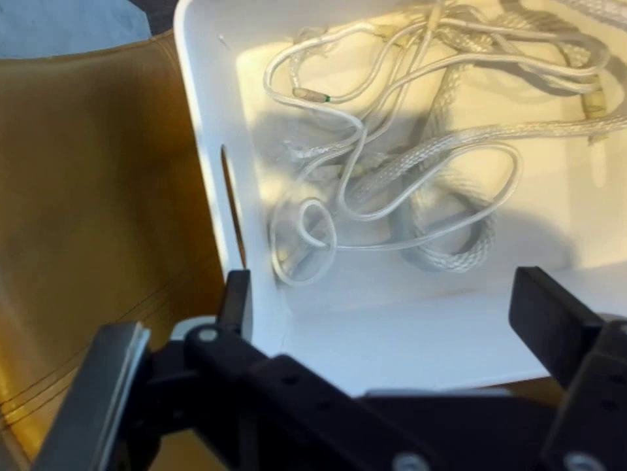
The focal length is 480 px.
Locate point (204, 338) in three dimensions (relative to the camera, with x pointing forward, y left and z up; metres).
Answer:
(0.112, 0.026, -0.024)

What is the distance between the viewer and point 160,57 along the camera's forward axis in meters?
0.421

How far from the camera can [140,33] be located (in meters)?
1.115

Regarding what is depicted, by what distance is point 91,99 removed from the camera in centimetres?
33.6

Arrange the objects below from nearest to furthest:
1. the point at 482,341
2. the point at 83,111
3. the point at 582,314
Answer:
the point at 582,314 → the point at 83,111 → the point at 482,341

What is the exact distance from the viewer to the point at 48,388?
0.243 m

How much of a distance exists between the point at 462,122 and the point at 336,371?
10.46 inches

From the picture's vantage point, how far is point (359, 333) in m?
0.499

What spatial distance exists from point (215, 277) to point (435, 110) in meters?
0.255

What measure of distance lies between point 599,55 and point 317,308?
13.66 inches

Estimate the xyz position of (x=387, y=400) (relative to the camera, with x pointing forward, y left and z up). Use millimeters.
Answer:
(102, -16, -35)

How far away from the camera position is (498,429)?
0.091 m

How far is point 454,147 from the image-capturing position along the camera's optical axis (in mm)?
456

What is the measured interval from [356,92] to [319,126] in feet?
0.153

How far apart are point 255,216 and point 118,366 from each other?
1.097ft

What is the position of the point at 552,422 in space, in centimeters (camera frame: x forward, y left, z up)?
(9.3, -4.6, -3.6)

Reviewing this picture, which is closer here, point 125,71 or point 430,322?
point 125,71

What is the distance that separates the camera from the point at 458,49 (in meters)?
0.440

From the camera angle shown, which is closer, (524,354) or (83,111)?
(83,111)

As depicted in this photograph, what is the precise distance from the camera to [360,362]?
0.480 m

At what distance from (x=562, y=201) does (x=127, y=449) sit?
473 millimetres

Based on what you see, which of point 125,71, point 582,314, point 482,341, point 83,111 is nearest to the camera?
point 582,314

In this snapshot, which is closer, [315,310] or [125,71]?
[125,71]
